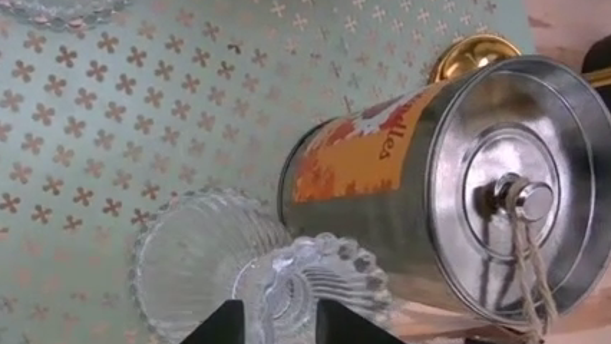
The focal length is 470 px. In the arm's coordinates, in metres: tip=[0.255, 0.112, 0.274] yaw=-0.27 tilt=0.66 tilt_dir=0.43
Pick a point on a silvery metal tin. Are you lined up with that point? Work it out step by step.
Silvery metal tin: pixel (468, 161)
Spot straight below the gripper: (155, 301)
Gap right in the picture ≈ 0.047 m
Gap up in the picture ≈ 0.041 m
Picture right, in the arm's axes = (cos(yaw), sin(yaw)) = (cos(-0.27), sin(-0.27)) = (0.964, -0.267)
Picture up, in the arm's axes = (-sin(yaw), cos(yaw)) = (0.267, 0.964)
Move = gap right · picture right + gap up · picture up = 0.047 · (0.964, -0.267) + 0.041 · (0.267, 0.964) = (0.056, 0.027) m
Target = tip + move = (0.255, 0.112) + (0.056, 0.027) = (0.311, 0.139) m
Length of the move = √(0.056² + 0.027²) = 0.062 m
Lined up (within 0.02 m)? 0.062 ≥ 0.02, so no
